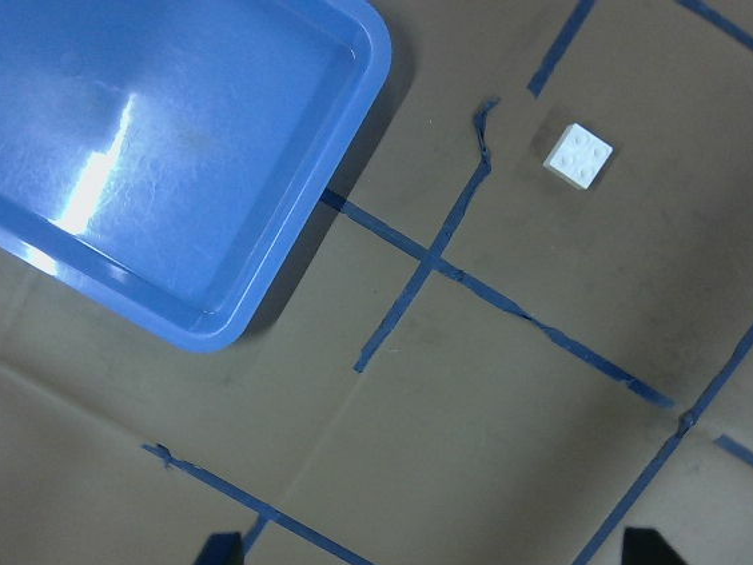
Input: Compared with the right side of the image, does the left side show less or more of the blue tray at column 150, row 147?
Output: more
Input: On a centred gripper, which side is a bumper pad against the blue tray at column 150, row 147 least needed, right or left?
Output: right
